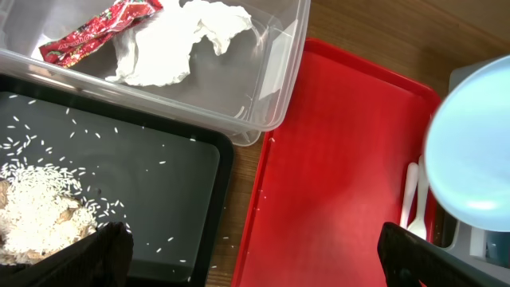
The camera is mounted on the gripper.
How far to the left or right of where the gripper is pointing is the black tray at (172, 194) in cm? A rough figure will do. Format: JSON Use signs: + is right.
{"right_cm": -10}
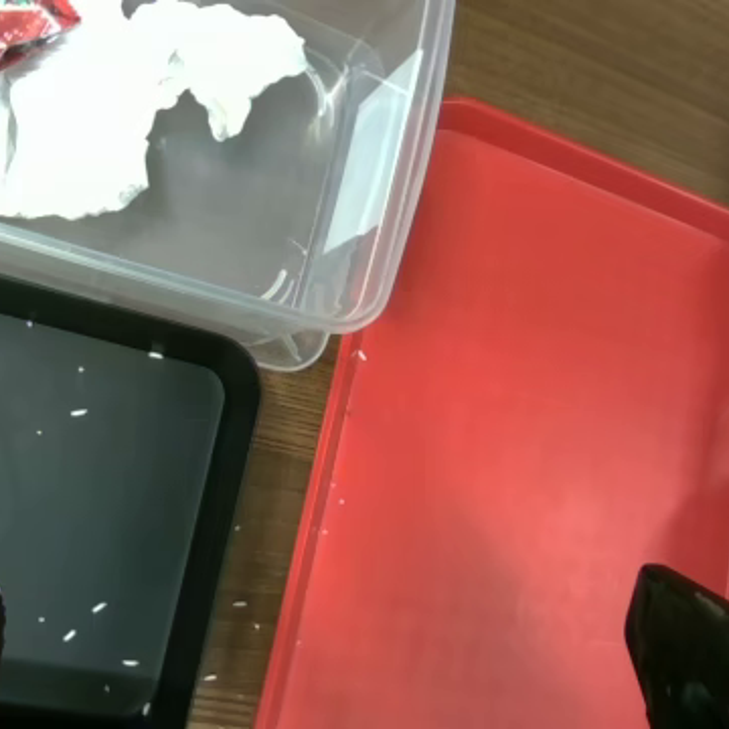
How far to the left or right of where the gripper is pointing is the black tray at (100, 493) in cm? A rough figure will do. Format: JSON Count right as positive.
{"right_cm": -10}
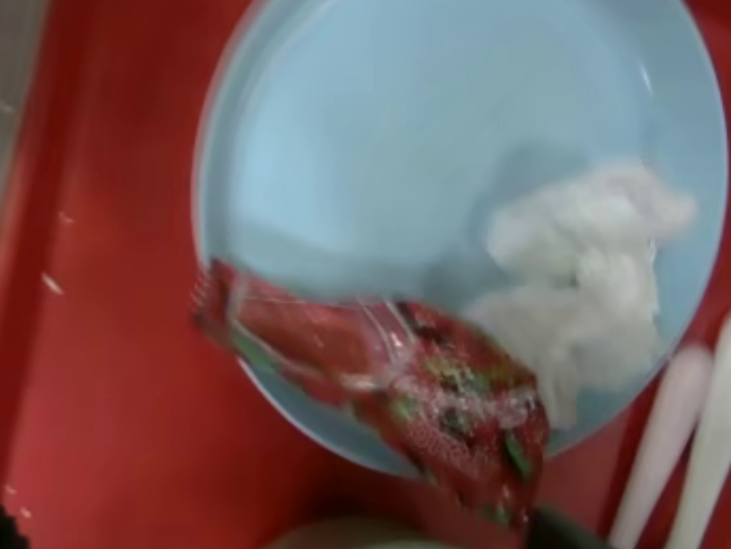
How far to the left or right of where the gripper is pointing is the blue plate at (456, 37) in cm? A rough figure will do. Format: JSON Positive means right.
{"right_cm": 6}
